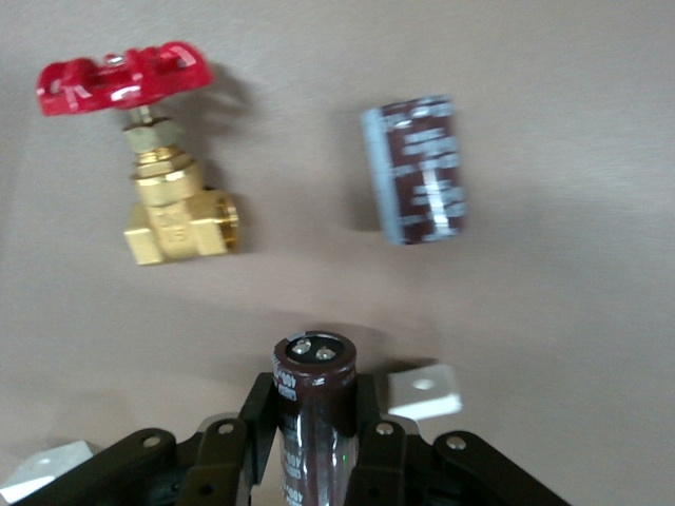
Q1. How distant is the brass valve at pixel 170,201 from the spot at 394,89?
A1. The distance is about 9.1 cm.

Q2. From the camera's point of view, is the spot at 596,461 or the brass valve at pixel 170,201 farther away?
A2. I'd go with the spot at 596,461.

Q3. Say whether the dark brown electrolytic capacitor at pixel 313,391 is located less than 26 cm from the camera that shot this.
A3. yes

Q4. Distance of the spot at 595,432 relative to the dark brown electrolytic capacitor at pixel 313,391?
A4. ~13.7 cm

